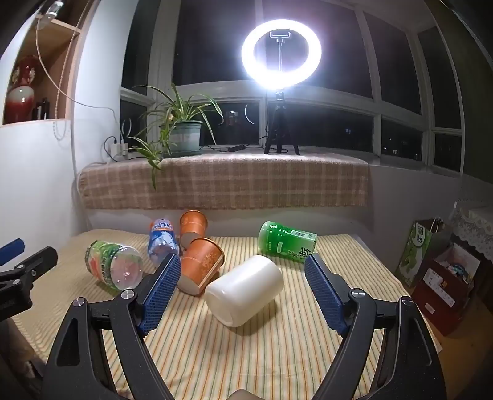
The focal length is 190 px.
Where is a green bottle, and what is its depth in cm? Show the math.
Location: (279, 241)
Edges: (282, 257), (290, 228)
Size in the image = √((290 - 282)² + (257 - 228)²) = 30 px
Real size ≈ 6.3 cm
Depth = focal length · real size / size in the image = 190 · 6.3 / 30 = 39.9 cm
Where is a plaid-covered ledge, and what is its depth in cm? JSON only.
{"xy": [218, 181], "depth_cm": 46.9}
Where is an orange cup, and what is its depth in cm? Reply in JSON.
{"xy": [202, 260], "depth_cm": 29.0}
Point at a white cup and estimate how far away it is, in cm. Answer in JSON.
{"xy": [242, 292], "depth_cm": 21.2}
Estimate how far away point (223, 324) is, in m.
0.23
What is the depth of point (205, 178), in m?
0.47
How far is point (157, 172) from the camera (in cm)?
46.5
